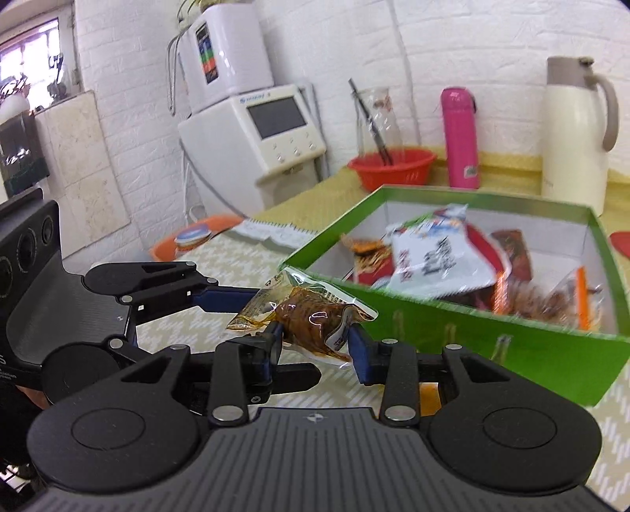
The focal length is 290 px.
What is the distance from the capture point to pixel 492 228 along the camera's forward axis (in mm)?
307

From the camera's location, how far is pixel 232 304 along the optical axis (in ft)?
0.62

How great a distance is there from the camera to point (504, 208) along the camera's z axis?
0.29m

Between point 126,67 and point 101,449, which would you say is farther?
point 126,67

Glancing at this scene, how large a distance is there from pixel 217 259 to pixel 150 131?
75.5cm

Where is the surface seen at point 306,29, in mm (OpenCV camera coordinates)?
(-29, -616, 628)

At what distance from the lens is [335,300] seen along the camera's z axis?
151 mm

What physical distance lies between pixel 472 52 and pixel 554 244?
16.44 inches

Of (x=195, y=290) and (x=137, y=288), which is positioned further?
(x=195, y=290)

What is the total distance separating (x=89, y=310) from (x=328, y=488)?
0.506 feet

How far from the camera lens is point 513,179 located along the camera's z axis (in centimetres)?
48.1

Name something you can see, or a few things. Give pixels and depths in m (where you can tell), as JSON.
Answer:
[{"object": "green box", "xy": [492, 323], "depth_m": 0.143}, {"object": "clear snack packet", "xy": [311, 319]}]

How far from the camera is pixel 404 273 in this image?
0.652ft

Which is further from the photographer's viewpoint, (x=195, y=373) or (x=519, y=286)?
(x=519, y=286)

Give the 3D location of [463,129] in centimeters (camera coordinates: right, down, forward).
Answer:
(26.7, -23.0, 45.2)

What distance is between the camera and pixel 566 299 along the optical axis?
13.7 cm

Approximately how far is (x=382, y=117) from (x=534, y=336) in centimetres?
50.3

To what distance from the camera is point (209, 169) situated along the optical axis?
2.759 feet
